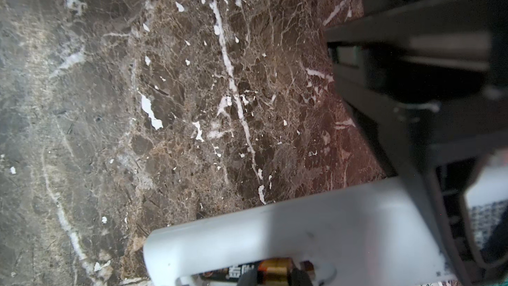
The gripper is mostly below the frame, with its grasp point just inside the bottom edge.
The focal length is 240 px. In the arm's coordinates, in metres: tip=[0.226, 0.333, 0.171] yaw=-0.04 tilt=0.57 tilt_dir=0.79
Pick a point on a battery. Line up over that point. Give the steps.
Battery: pixel (266, 270)
Spot straight below the gripper: (269, 284)
Error right in the image ≈ -0.004 m
Error up in the image ≈ 0.009 m
Image right, in the arm's axes = (cos(yaw), sin(yaw)) = (cos(-0.04), sin(-0.04)) = (0.999, -0.040)
Image up, in the arm's axes = (-sin(yaw), cos(yaw)) = (0.040, 0.999)
Move = error right * image right + error up * image up = -0.004 * (0.999, -0.040) + 0.009 * (0.040, 0.999) = (-0.004, 0.009) m
New position = tip + move = (0.226, 0.333) + (-0.004, 0.009) = (0.222, 0.342) m
Distance to move = sqrt((-0.004)^2 + 0.009^2) = 0.010 m
Already lined up (within 0.02 m)? 0.010 < 0.02, so yes
